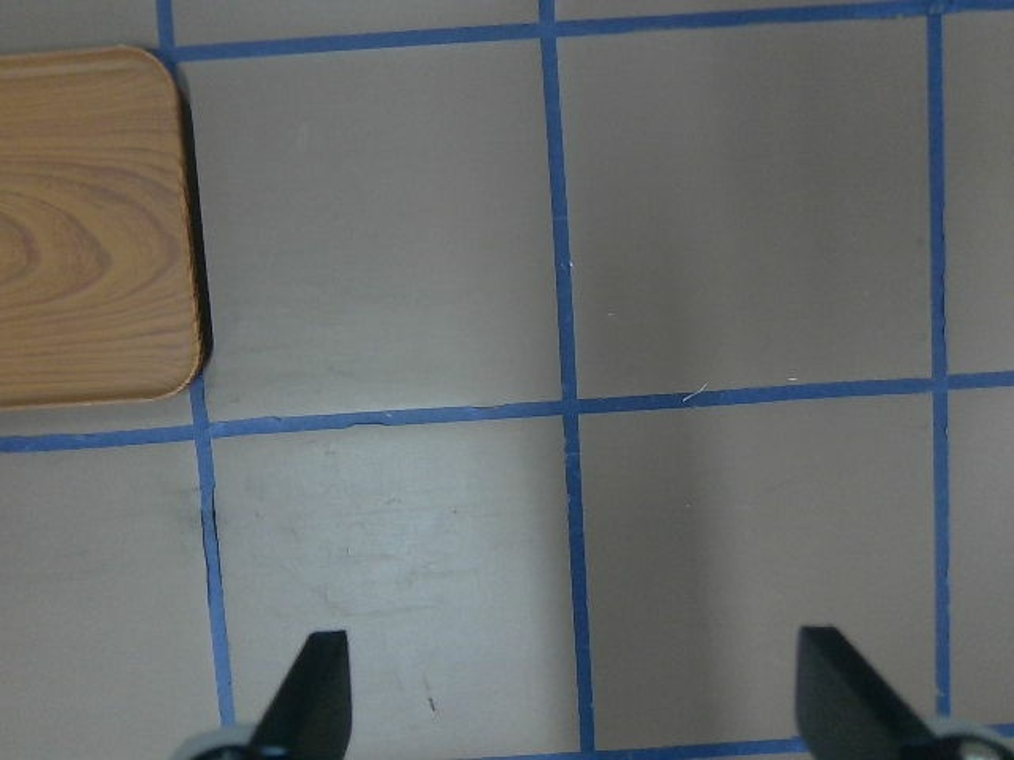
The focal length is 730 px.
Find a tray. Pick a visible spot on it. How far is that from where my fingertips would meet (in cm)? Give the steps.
Where the fingertips would meet: at (567, 645), depth ≈ 16.0 cm
Tray: at (87, 224), depth ≈ 46.6 cm
Forward = object depth - fingertip depth = 46.6 - 16.0 = 30.6 cm
Right of the fingertips ≈ -28.4 cm
Down from the fingertips ≈ -15.7 cm
Distance = sqrt(forward^2 + right^2 + down^2) = sqrt(30.6^2 + (-28.4)^2 + (-15.7)^2) = 44.6 cm
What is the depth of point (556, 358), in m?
0.47
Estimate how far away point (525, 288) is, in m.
0.47
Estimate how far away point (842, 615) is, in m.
0.49
